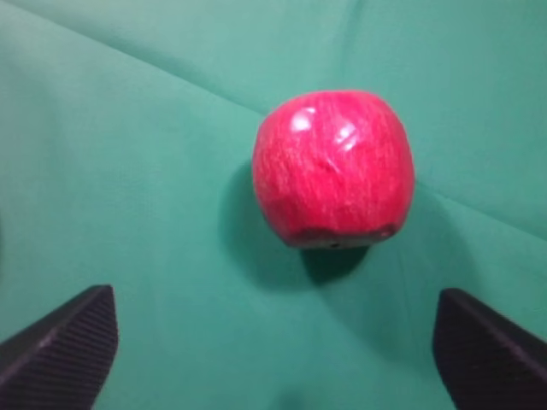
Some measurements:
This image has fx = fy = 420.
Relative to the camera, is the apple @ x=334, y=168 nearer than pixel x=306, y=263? Yes.
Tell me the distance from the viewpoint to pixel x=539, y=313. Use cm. 22.3
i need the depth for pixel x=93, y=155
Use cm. 25.7
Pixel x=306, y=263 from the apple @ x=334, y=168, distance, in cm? 8.4
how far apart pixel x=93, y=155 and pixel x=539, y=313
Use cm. 26.5
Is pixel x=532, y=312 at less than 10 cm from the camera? No.
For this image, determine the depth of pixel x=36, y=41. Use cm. 27.3
